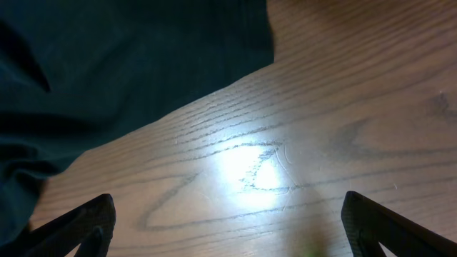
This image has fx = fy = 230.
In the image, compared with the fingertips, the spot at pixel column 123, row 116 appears higher.
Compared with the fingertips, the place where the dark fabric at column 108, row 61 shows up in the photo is higher.
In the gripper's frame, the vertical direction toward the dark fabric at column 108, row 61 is up.
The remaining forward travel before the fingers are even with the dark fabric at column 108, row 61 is 131 mm.
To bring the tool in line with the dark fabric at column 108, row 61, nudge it left.
